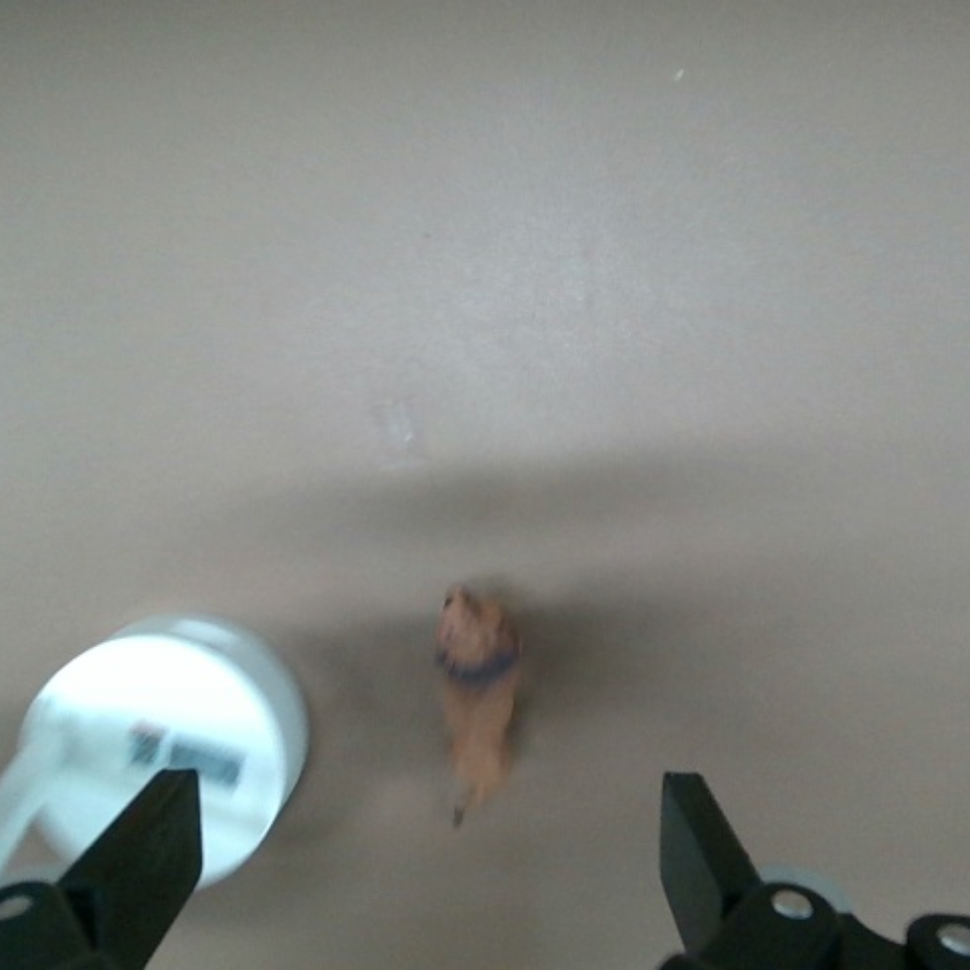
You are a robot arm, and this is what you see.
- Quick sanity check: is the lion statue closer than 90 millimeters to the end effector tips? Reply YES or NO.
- NO.
